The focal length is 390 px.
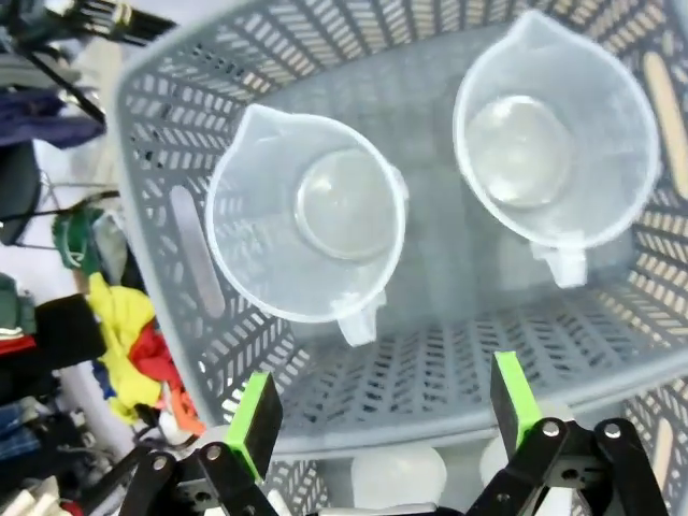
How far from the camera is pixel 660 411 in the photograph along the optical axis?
19.1 cm

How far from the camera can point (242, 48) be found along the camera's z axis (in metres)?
0.198

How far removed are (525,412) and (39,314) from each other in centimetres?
131.2

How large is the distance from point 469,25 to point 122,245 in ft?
4.435

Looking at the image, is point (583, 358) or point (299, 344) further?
point (299, 344)

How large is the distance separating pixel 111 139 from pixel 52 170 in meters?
1.734

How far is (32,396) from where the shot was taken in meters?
0.794

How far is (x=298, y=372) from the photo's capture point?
278mm

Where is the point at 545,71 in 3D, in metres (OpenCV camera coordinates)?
(0.106, -0.103, 0.172)

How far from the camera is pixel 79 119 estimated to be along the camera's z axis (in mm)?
1206

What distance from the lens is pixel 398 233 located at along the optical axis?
0.168 m

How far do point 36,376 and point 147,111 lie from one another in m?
1.062

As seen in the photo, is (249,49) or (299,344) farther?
(299,344)

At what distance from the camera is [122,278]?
1239 mm

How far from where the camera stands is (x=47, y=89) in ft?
3.371

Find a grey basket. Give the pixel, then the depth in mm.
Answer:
(172, 140), 221 mm

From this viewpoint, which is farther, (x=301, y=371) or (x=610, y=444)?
(x=301, y=371)

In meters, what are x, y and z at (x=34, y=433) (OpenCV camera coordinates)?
(-0.841, 0.458, 0.737)
